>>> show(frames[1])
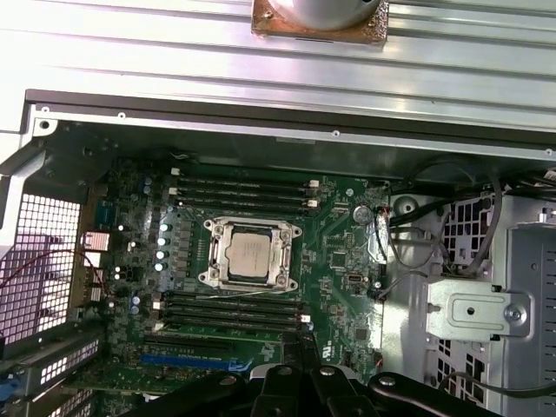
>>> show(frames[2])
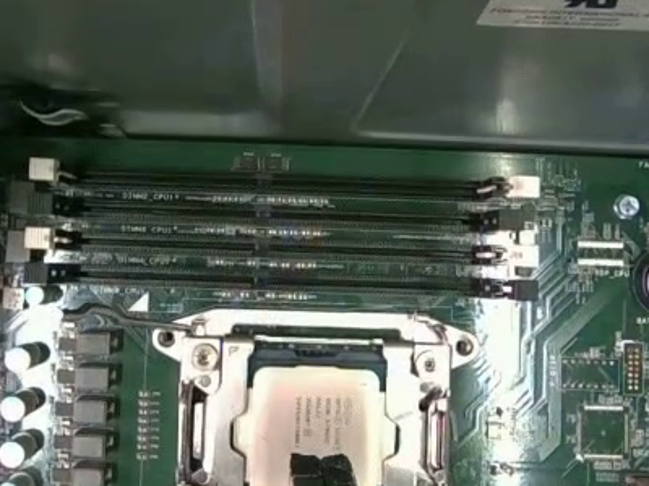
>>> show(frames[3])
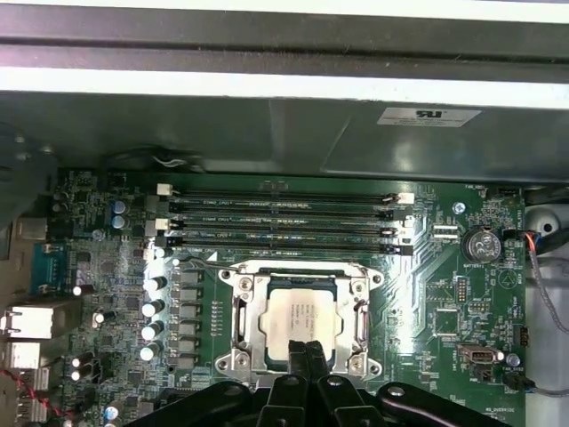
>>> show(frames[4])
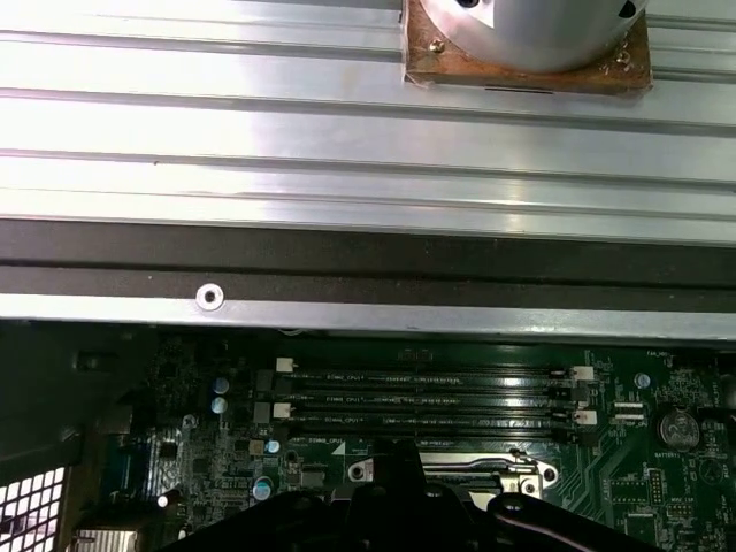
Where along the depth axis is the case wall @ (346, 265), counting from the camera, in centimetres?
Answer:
around 8.5 centimeters
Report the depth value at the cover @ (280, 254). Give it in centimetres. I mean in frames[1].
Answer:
around 35.3 centimeters
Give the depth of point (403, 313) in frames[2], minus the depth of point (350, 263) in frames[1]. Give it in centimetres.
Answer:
-15.5 centimeters
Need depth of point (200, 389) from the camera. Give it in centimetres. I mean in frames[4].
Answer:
around 22.3 centimeters
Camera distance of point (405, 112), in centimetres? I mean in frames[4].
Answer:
around 28.2 centimeters
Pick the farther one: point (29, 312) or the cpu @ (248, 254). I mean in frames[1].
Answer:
the cpu @ (248, 254)
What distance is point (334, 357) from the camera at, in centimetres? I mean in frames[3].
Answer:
around 21.1 centimeters
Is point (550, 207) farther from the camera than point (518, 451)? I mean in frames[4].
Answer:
yep
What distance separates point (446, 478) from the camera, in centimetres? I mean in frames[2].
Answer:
around 20.2 centimeters
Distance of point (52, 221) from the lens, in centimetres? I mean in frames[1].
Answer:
around 28.9 centimeters
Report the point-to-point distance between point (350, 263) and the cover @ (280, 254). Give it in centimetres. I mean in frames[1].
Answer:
around 7.5 centimeters
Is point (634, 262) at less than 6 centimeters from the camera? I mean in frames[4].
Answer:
nope
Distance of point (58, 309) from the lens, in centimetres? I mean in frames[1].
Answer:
around 30.6 centimeters
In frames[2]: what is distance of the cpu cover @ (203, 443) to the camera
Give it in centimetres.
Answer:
around 19.4 centimeters
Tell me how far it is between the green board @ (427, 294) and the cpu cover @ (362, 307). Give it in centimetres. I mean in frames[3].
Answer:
around 4.4 centimeters
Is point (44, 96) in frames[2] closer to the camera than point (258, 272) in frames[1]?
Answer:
yep
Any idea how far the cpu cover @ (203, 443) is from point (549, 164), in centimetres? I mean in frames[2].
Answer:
around 14.1 centimeters
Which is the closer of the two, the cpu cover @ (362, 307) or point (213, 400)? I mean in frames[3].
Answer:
point (213, 400)
